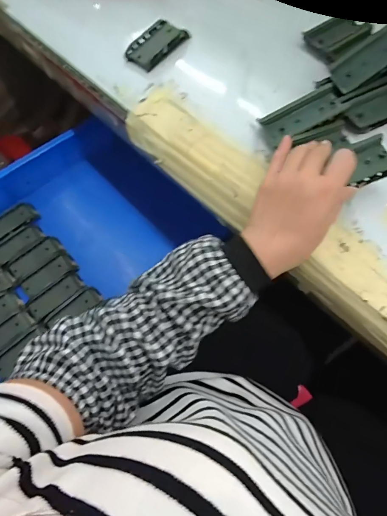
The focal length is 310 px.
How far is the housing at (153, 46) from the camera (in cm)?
44.6
